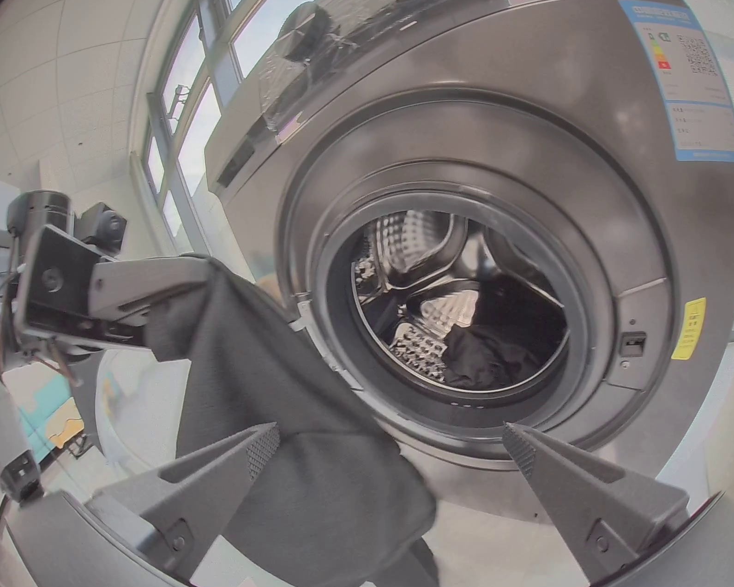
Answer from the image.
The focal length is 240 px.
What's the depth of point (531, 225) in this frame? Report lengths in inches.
5.6

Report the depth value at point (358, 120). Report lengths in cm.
17.5

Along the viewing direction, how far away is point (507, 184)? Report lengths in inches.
5.6

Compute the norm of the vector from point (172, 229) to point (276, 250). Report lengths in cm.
361.9

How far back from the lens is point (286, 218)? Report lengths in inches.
11.2

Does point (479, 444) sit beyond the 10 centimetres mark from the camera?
Yes.

